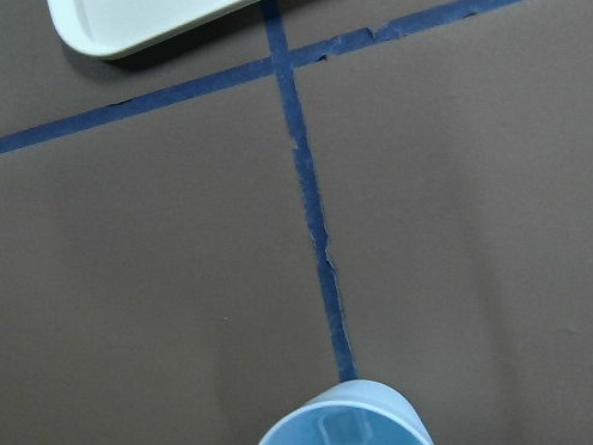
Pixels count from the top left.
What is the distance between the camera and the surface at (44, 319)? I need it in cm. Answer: The camera is 31.8 cm from the surface at (44, 319).
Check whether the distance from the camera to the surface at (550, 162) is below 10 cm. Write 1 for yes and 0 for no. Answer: 0
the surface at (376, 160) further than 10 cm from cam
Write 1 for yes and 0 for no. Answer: 1
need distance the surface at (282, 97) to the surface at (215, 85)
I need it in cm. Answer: It's about 3.9 cm.
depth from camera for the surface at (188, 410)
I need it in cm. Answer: About 29.7 cm.
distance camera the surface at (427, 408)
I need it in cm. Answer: I'd say 27.1 cm.
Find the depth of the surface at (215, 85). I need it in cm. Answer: I'd estimate 30.4 cm.
